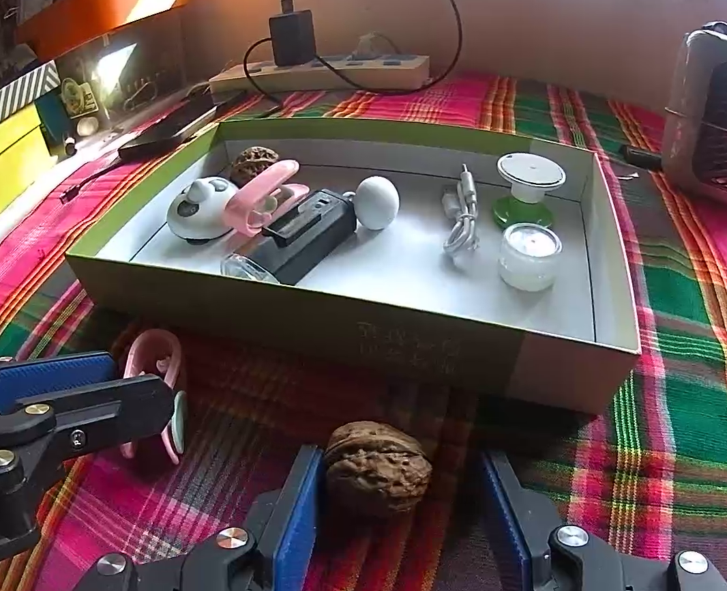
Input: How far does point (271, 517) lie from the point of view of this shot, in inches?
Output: 3.1 in
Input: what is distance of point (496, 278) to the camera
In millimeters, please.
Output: 179 mm
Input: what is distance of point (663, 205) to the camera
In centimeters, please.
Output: 22.9 cm
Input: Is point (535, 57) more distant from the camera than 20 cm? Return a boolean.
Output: True
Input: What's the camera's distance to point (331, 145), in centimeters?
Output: 25.3 cm
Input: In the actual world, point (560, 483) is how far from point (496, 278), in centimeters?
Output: 9.4 cm
